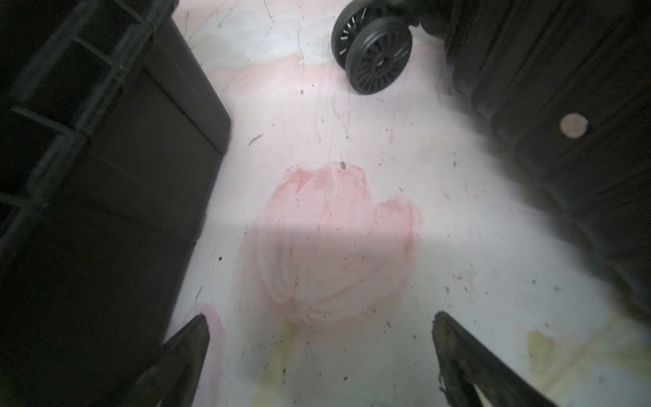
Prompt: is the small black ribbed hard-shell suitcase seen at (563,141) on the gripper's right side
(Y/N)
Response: Y

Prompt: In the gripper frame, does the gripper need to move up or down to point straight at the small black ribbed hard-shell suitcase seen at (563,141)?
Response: up

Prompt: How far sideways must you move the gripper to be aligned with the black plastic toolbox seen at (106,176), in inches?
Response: left: 3.9in

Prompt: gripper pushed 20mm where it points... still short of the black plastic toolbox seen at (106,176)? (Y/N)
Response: Y

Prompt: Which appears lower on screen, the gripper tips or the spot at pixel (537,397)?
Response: the spot at pixel (537,397)

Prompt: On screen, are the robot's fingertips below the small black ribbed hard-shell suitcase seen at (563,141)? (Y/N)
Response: Y

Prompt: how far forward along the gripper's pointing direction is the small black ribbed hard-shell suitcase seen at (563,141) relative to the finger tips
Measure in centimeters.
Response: 4.4cm

